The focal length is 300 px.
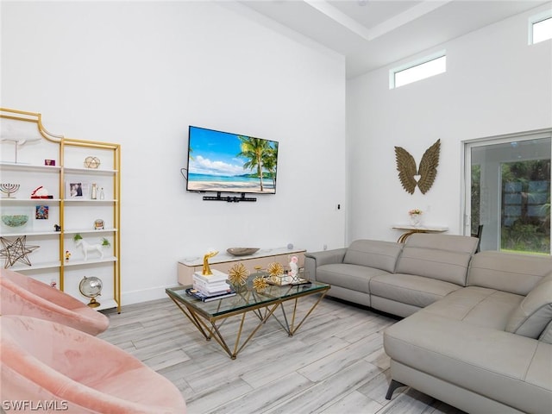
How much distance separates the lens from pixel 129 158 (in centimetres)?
359

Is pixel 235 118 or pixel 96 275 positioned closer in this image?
pixel 96 275

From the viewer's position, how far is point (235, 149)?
4.39 meters

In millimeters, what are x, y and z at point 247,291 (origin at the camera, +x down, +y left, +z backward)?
(729, 240, -2615)

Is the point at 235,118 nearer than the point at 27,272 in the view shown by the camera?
No

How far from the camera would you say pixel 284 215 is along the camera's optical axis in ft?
16.8

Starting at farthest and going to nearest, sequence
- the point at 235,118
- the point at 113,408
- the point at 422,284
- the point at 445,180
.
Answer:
1. the point at 445,180
2. the point at 235,118
3. the point at 422,284
4. the point at 113,408

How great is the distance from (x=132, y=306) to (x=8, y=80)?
259 centimetres

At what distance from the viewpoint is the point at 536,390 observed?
53.0 inches

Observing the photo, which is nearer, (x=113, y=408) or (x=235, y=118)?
(x=113, y=408)

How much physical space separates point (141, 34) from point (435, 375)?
437cm

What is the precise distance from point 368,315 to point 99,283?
9.47 feet

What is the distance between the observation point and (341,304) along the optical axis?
3721 mm

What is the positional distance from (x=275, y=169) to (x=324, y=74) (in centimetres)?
225

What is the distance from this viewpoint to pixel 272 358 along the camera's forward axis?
2371 mm

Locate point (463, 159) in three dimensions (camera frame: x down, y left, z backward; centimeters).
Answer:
(-80, -321, -521)

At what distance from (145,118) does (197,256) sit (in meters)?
1.87

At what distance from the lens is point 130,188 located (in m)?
3.60

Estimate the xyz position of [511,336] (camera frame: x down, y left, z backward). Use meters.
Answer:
(0.73, -1.33, -1.72)

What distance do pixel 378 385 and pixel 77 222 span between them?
128 inches

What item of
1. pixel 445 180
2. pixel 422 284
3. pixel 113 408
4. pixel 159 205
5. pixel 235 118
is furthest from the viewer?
pixel 445 180

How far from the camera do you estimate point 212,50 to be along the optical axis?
425 cm

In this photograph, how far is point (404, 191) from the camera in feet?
19.4
